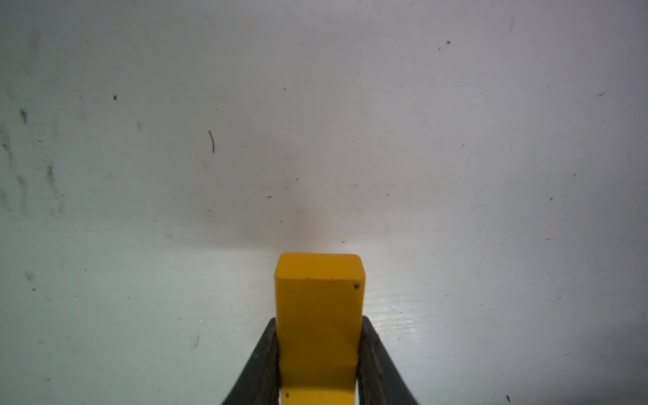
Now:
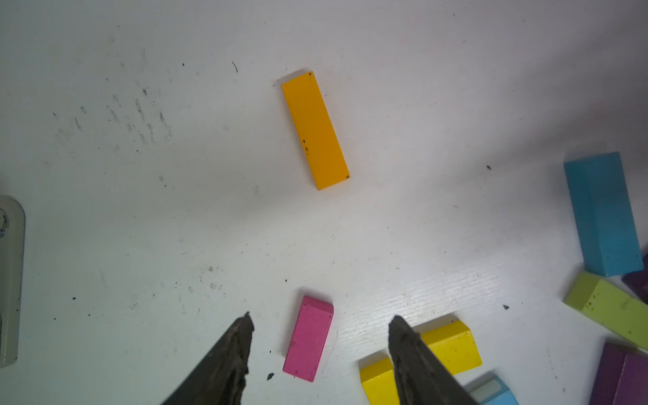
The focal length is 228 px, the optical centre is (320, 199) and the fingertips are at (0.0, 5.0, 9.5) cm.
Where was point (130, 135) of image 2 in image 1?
out of view
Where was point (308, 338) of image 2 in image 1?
out of view
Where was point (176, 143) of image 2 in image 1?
[70, 228]
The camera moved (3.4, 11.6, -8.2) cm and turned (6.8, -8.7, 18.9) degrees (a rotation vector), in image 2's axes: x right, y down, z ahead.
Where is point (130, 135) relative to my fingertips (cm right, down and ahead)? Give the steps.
Same point in image 1: out of view, so can't triangulate
Depth by eye ≈ 21.6 cm
Right of the camera ≈ -18.1 cm
Down from the camera ≈ -5.7 cm
Offset = (right, down, depth) - fingertips = (-18.1, -5.7, 21.6) - (0.0, 5.0, 9.5) = (-18.1, -10.7, 12.1) cm
Between the fingers? no
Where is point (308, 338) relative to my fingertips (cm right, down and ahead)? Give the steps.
Same point in image 1: out of view, so can't triangulate
Depth by eye ≈ 19.5 cm
Right of the camera ≈ -1.1 cm
Down from the camera ≈ 11.2 cm
Offset = (right, down, depth) - fingertips = (-1.1, 11.2, 19.5) - (0.0, 5.0, 9.5) = (-1.1, 6.2, 10.0) cm
Between the fingers? no
